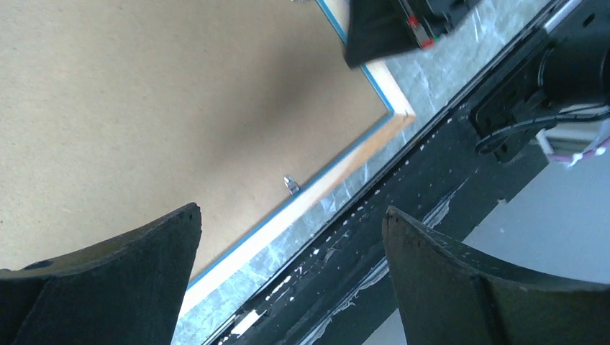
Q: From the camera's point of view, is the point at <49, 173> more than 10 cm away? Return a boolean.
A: true
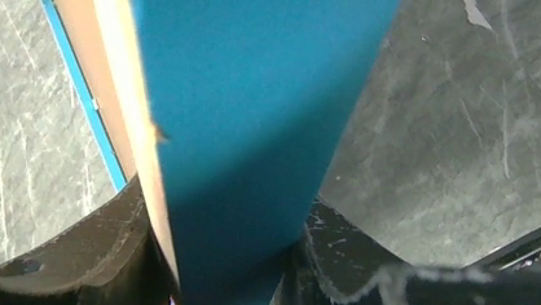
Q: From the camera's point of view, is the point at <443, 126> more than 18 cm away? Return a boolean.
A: true
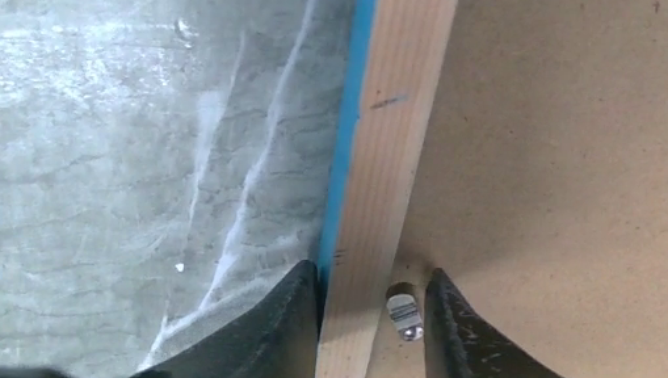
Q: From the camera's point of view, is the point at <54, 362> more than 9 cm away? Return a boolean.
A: true
